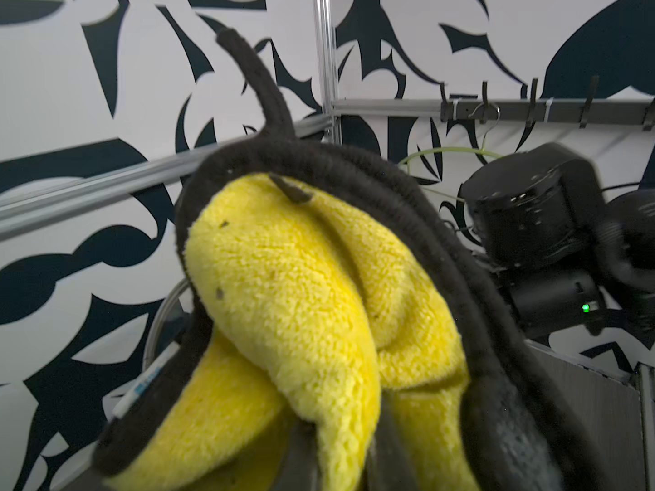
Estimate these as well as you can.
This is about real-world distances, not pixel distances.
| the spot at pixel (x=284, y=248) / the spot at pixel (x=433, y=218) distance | 2 in |
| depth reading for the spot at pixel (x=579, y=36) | 17 in |
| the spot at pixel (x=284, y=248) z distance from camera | 3 in |
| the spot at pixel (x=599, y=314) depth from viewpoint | 8 in |
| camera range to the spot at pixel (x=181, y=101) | 21 in |
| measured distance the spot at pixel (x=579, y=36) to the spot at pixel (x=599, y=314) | 18 in |
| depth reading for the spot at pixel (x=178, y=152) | 22 in |
